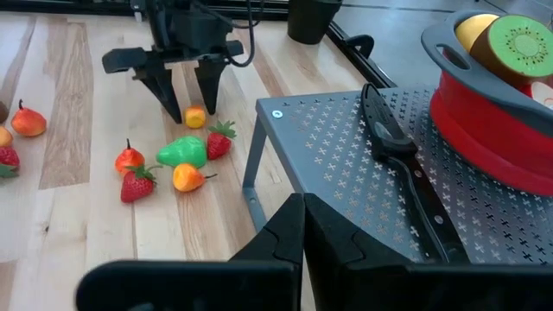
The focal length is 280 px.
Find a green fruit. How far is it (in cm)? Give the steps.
Pixel: (185, 150)
Edge pixels: (160, 149), (206, 152)
Apparent size = sqrt((206 - 160)^2 + (152 - 149)^2) = 46 px
Real size ≈ 5.6 cm
Distance from the camera = focal length * real size / apparent size = 280 * 5.6 / 46 = 34.1 cm
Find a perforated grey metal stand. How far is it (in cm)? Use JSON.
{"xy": [312, 124], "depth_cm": 24.0}
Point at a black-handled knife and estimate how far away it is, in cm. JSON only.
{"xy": [394, 150], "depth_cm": 21.9}
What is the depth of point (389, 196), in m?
0.205
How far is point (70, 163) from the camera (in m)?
0.322
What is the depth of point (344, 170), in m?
0.213
